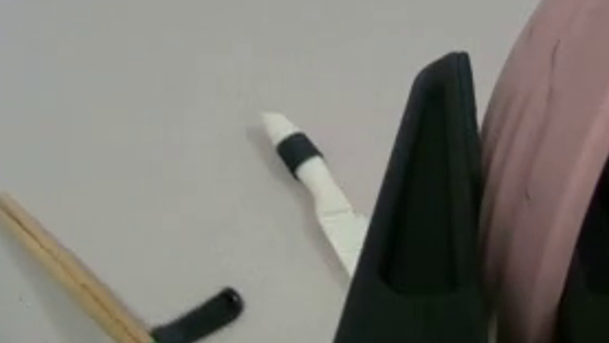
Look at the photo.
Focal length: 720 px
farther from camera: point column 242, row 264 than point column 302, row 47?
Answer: No.
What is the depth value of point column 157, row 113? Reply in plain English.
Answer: 51.2 cm, roughly.
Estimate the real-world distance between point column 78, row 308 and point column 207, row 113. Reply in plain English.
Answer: Roughly 15.5 cm.
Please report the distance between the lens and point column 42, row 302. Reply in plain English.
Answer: It's 42.5 cm away.
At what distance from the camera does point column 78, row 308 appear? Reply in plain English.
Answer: Approximately 42.1 cm.
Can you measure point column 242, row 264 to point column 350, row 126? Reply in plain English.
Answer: I get 12.6 cm.
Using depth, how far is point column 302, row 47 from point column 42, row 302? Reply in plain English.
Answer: 25.2 cm or so.
